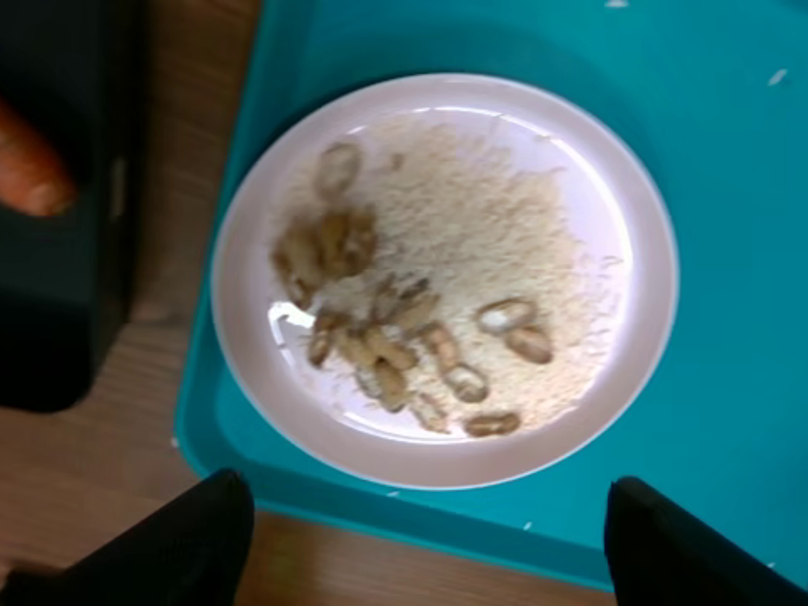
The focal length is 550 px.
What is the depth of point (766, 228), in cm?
23.2
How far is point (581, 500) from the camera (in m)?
0.302
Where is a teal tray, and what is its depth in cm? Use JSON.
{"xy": [802, 404], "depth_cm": 27.5}
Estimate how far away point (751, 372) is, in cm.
26.5
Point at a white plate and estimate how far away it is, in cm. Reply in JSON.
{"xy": [371, 443], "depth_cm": 26.9}
